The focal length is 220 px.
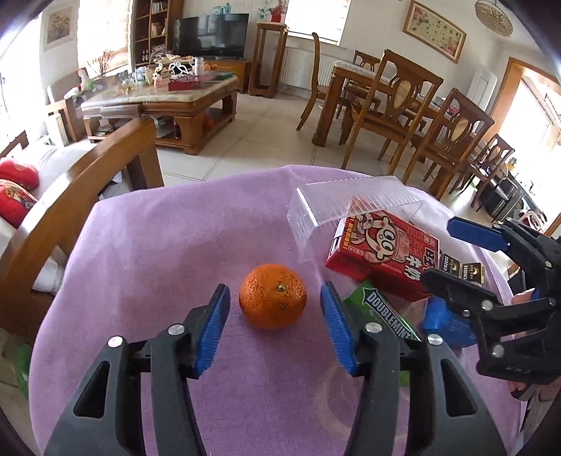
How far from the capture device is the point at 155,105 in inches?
44.91

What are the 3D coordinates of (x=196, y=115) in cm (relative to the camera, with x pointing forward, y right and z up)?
(125.6, -54.8, 81.9)

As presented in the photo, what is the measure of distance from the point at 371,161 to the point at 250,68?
82.18 inches

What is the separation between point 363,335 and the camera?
7.2 cm

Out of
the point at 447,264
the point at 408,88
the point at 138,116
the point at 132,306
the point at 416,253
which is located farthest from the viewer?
the point at 138,116

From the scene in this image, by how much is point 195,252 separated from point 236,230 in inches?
1.42

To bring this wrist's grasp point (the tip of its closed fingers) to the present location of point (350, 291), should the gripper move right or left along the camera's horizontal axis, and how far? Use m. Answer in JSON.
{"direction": "right", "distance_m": 0.056}

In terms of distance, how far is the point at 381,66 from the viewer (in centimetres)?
91.6

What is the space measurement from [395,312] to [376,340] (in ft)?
0.249

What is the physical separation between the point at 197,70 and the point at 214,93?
1.070 ft

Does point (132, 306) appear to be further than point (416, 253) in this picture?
No

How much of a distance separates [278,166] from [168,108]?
0.913m

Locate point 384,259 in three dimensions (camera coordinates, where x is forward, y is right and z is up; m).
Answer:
(0.135, 0.075, -0.017)

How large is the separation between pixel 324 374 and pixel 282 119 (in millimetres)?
2351

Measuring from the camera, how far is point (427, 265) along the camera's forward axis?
136 mm

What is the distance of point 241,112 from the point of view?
6.787ft

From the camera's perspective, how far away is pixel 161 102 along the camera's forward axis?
1.126 metres

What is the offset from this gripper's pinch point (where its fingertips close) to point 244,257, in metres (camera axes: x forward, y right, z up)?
(0.023, -0.022, 0.018)

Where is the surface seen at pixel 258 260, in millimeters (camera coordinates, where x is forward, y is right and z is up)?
(155, -13, -18)

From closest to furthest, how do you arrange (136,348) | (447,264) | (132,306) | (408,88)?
(136,348), (132,306), (447,264), (408,88)

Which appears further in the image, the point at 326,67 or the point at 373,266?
the point at 326,67

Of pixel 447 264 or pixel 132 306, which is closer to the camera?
pixel 132 306

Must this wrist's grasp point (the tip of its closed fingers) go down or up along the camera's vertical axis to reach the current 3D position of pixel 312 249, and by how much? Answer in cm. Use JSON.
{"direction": "up", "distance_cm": 2.4}

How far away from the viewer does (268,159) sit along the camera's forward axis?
1.554m

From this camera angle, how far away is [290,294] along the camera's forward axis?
0.382ft

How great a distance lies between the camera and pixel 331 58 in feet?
7.274

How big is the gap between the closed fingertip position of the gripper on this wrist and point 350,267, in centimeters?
5.7
